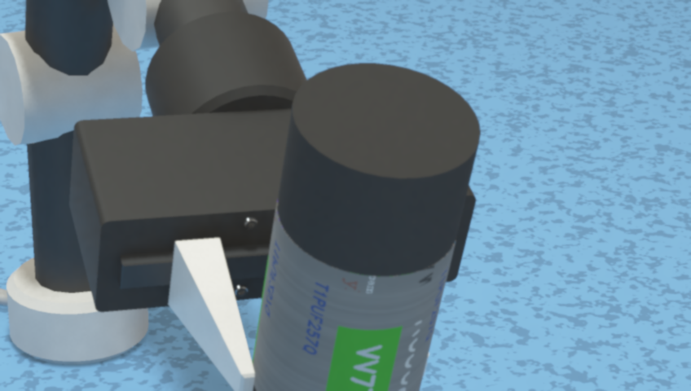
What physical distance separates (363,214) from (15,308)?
0.40m

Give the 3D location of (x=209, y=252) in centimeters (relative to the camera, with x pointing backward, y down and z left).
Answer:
(-64.5, 2.1, 5.0)

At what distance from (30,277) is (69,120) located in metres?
0.10

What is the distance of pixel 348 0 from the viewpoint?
145.5cm

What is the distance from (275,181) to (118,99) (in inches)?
8.08

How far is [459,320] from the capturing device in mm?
943

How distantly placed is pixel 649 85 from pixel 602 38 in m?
0.11

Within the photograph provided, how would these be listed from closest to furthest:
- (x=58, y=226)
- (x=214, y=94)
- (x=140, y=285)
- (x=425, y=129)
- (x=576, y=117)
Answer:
(x=425, y=129)
(x=140, y=285)
(x=214, y=94)
(x=58, y=226)
(x=576, y=117)

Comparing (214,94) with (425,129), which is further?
(214,94)

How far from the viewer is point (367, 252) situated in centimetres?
54.8

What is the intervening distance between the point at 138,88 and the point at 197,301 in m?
0.24

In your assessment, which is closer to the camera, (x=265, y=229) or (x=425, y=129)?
(x=425, y=129)

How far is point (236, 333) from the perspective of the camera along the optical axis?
0.62 m

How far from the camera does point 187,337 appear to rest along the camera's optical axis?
92.2 cm

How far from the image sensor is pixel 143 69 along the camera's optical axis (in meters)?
1.29

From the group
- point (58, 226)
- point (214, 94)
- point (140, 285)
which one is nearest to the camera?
point (140, 285)

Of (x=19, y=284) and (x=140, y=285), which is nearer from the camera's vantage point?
(x=140, y=285)

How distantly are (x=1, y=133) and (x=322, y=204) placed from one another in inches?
26.47

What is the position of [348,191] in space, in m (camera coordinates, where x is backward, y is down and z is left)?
(-0.536, -0.001, -0.001)

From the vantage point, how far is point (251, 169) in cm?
67.3

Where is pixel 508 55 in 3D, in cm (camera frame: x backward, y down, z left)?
(-133.5, -10.6, -12.3)

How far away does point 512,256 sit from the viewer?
101.7 centimetres

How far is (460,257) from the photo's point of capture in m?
0.70
